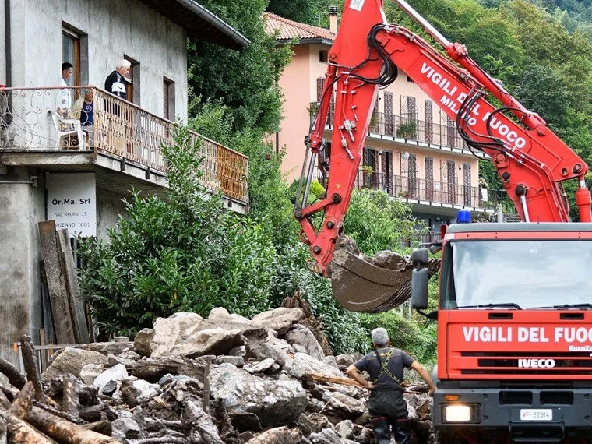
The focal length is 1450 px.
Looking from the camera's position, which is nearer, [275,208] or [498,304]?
[498,304]

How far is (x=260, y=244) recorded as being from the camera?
95.3 feet

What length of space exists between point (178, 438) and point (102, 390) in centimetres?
261

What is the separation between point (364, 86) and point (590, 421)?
9.58 m

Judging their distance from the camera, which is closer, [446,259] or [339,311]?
[446,259]

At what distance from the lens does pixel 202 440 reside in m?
16.1

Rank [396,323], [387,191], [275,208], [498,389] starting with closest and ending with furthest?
[498,389] < [275,208] < [396,323] < [387,191]

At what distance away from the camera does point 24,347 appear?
1471 cm

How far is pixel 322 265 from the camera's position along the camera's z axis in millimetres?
22435

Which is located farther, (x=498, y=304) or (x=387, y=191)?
(x=387, y=191)

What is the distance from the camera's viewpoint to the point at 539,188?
20.8 m

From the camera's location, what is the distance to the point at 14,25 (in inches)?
999

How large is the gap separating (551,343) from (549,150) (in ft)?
22.0

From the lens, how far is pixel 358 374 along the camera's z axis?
17432 mm

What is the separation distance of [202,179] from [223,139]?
793 centimetres

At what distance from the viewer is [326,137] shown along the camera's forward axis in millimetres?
66297

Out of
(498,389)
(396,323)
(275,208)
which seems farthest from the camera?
(396,323)

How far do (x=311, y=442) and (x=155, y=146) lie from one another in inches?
422

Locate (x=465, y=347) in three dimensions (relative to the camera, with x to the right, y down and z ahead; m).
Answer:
(1.72, 1.27, 14.78)

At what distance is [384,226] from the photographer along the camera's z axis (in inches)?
2082

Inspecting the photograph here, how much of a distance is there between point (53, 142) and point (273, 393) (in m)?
8.39

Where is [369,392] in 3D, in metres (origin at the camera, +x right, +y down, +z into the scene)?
(1.00, 2.30, 19.65)

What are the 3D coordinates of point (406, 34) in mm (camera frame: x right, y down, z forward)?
(1700, -2890, 22402)
